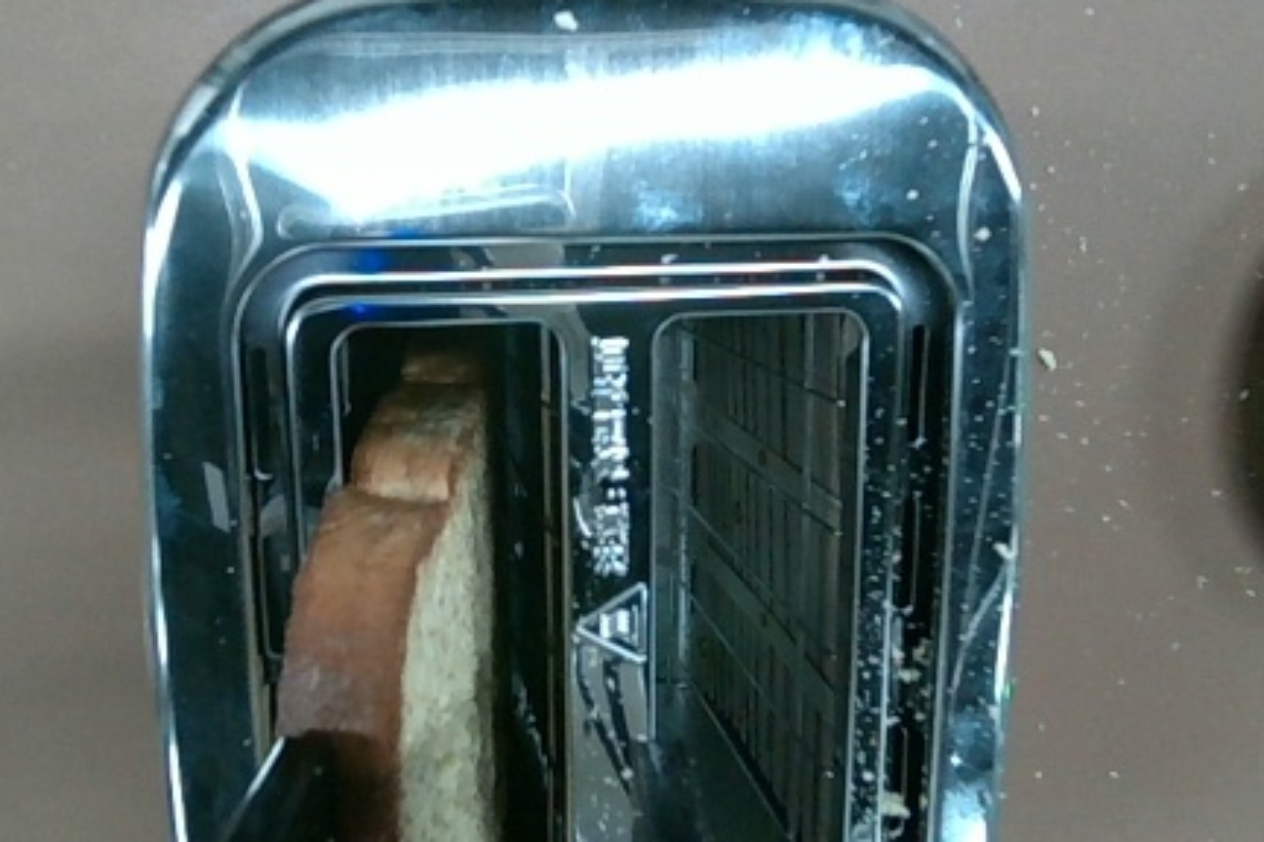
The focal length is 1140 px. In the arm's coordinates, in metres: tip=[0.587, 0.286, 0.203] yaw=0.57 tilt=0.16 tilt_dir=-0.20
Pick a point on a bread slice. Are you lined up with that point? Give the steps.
Bread slice: pixel (402, 697)
Going straight down, the gripper lands at: (474, 754)
Gap right in the image: about -0.010 m
Gap up in the image: about 0.022 m
Image right, in the arm's axes = (cos(yaw), sin(yaw)) = (cos(0.57), sin(0.57)) = (0.842, 0.540)
Image up, in the arm's axes = (-sin(yaw), cos(yaw)) = (-0.540, 0.842)
Move = gap right * image right + gap up * image up = -0.010 * (0.842, 0.540) + 0.022 * (-0.540, 0.842) = (-0.020, 0.013) m
Goal = tip + move = (0.587, 0.286) + (-0.020, 0.013) = (0.567, 0.299) m
Distance to move = sqrt((-0.020)^2 + 0.013^2) = 0.024 m
Lined up (within 0.02 m)? 0.024 >= 0.02, so no
